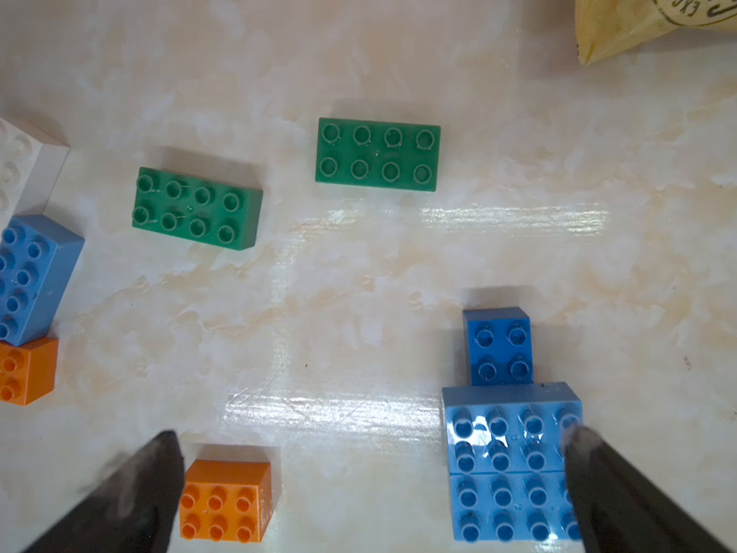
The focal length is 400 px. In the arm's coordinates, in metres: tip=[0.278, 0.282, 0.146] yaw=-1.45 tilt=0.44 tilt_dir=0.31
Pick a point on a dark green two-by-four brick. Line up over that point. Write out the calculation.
Dark green two-by-four brick: at (184, 207)
Going straight down, the gripper lands at: (392, 316)
Offset right in the picture ≈ -0.114 m
Offset up in the picture ≈ 0.058 m
Picture right, in the arm's axes = (cos(yaw), sin(yaw)) = (cos(-1.45), sin(-1.45)) = (0.121, -0.993)
Picture up, in the arm's axes = (-sin(yaw), cos(yaw)) = (0.993, 0.121)
Move = offset right × picture right + offset up × picture up = -0.114 × (0.121, -0.993) + 0.058 × (0.993, 0.121) = (0.044, 0.120) m
Target = tip + move = (0.278, 0.282) + (0.044, 0.120) = (0.322, 0.402) m
Distance to move = √(0.044² + 0.120²) = 0.128 m
Lined up to begin with (within 0.02 m)? 0.128 ≥ 0.02, so no
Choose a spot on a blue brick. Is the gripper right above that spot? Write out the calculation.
Blue brick: at (38, 251)
Going straight down, the gripper lands at: (392, 316)
Offset right in the picture ≈ -0.202 m
Offset up in the picture ≈ 0.035 m
Picture right, in the arm's axes = (cos(yaw), sin(yaw)) = (cos(-1.45), sin(-1.45)) = (0.121, -0.993)
Picture up, in the arm's axes = (-sin(yaw), cos(yaw)) = (0.993, 0.121)
Move = offset right × picture right + offset up × picture up = -0.202 × (0.121, -0.993) + 0.035 × (0.993, 0.121) = (0.010, 0.205) m
Target = tip + move = (0.278, 0.282) + (0.010, 0.205) = (0.288, 0.487) m
Distance to move = √(0.010² + 0.205²) = 0.205 m
Lined up (within 0.02 m)? 0.205 ≥ 0.02, so no
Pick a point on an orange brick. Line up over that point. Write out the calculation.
Orange brick: at (3, 371)
Going straight down, the gripper lands at: (392, 316)
Offset right in the picture ≈ -0.226 m
Offset up in the picture ≈ -0.031 m
Picture right, in the arm's axes = (cos(yaw), sin(yaw)) = (cos(-1.45), sin(-1.45)) = (0.121, -0.993)
Picture up, in the arm's axes = (-sin(yaw), cos(yaw)) = (0.993, 0.121)
Move = offset right × picture right + offset up × picture up = -0.226 × (0.121, -0.993) + (-0.031) × (0.993, 0.121) = (-0.058, 0.221) m
Target = tip + move = (0.278, 0.282) + (-0.058, 0.221) = (0.220, 0.503) m
Distance to move = √((-0.058)² + 0.221²) = 0.228 m
Lined up to begin with (within 0.02 m)? 0.228 ≥ 0.02, so no
